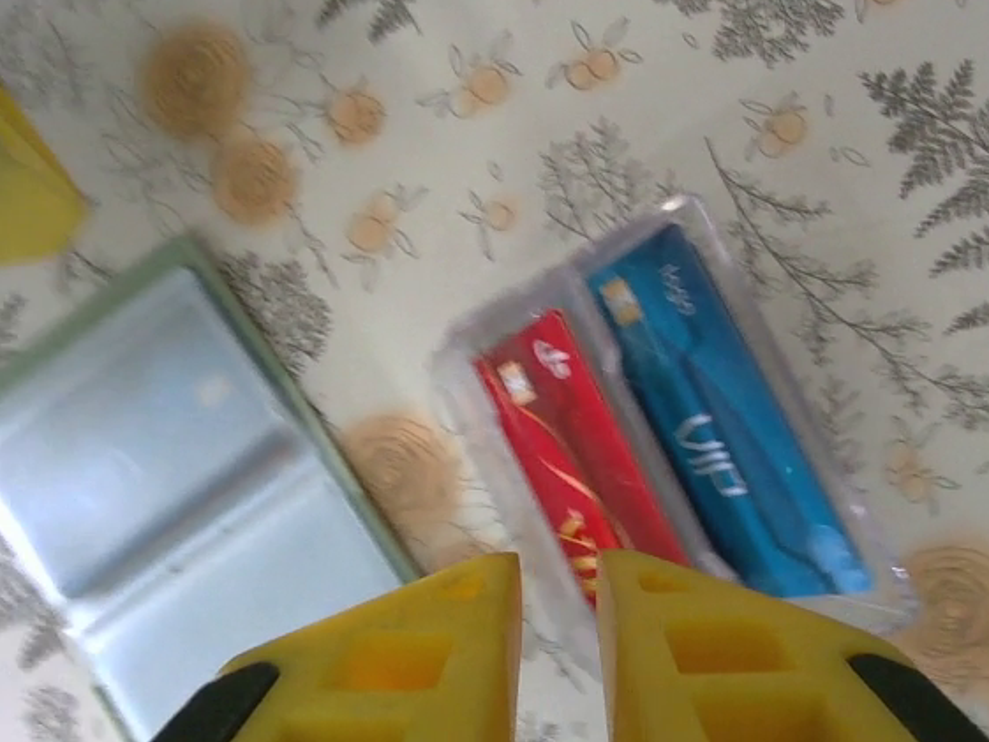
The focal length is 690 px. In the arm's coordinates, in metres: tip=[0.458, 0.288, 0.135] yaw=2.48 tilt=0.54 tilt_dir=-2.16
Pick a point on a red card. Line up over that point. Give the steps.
Red card: at (568, 441)
Spot straight below the gripper: (570, 491)
Offset right in the image ≈ 0.000 m
Offset up in the image ≈ 0.013 m
Image right, in the arm's axes = (cos(yaw), sin(yaw)) = (cos(2.48), sin(2.48)) = (-0.789, 0.614)
Image up, in the arm's axes = (-sin(yaw), cos(yaw)) = (-0.614, -0.789)
Move = offset right × image right + offset up × image up = 0.000 × (-0.789, 0.614) + 0.013 × (-0.614, -0.789) = (-0.008, -0.010) m
New position = tip + move = (0.458, 0.288) + (-0.008, -0.010) = (0.450, 0.278) m
Distance to move = √((-0.008)² + (-0.010)²) = 0.013 m
Lined up before moving (within 0.02 m)? 0.013 < 0.02, so yes
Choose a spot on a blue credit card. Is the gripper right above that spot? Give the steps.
Blue credit card: at (741, 462)
Spot straight below the gripper: (570, 491)
Offset right in the image ≈ 0.040 m
Offset up in the image ≈ 0.009 m
Image right, in the arm's axes = (cos(yaw), sin(yaw)) = (cos(2.48), sin(2.48)) = (-0.789, 0.614)
Image up, in the arm's axes = (-sin(yaw), cos(yaw)) = (-0.614, -0.789)
Move = offset right × image right + offset up × image up = 0.040 × (-0.789, 0.614) + 0.009 × (-0.614, -0.789) = (-0.037, 0.017) m
New position = tip + move = (0.458, 0.288) + (-0.037, 0.017) = (0.421, 0.305) m
Distance to move = √((-0.037)² + 0.017²) = 0.041 m
Lined up (within 0.02 m)? 0.041 ≥ 0.02, so no
